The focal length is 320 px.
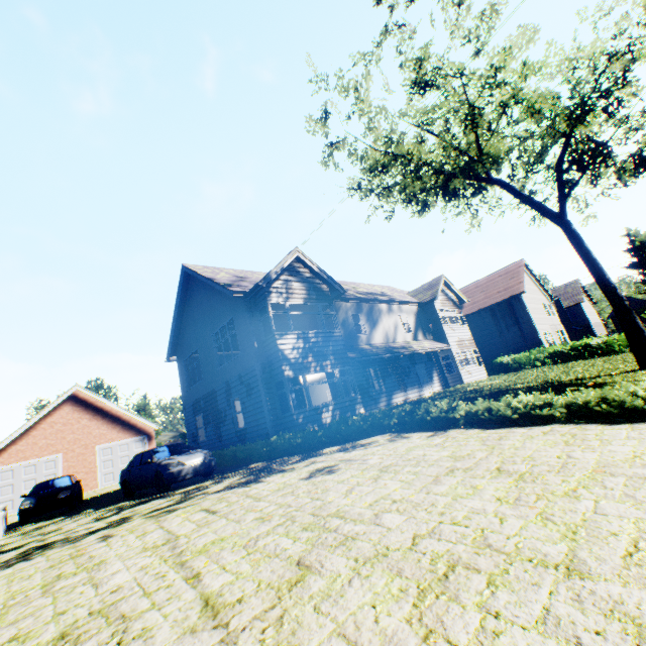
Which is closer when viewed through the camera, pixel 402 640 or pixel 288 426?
pixel 402 640

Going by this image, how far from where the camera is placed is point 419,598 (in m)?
2.65

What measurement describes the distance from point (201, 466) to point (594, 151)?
2066 cm

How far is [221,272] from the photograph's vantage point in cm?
1970

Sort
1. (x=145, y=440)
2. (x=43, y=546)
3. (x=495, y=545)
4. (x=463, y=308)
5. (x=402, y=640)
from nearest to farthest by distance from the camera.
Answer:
(x=402, y=640)
(x=495, y=545)
(x=43, y=546)
(x=145, y=440)
(x=463, y=308)

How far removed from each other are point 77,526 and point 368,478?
8.14m

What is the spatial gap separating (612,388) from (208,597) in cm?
1168

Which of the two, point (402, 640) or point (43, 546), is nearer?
point (402, 640)

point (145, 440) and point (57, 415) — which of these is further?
point (145, 440)

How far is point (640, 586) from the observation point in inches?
91.2

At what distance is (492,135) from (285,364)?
14629 mm

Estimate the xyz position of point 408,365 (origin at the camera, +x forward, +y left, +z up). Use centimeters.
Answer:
(2164, -571, -287)

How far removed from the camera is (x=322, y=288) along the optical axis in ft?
57.1

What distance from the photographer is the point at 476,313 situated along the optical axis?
3512cm

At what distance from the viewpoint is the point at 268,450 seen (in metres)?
13.0

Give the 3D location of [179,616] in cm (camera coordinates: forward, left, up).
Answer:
(305, 136, -277)

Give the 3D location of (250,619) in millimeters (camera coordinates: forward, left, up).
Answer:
(2807, 627, -2574)

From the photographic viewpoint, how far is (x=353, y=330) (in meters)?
19.5

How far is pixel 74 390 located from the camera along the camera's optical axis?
24.5 m

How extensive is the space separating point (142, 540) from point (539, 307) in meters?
39.7

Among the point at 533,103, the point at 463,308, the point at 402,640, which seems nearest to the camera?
the point at 402,640

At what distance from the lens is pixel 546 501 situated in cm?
387

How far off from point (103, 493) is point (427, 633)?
1026 inches
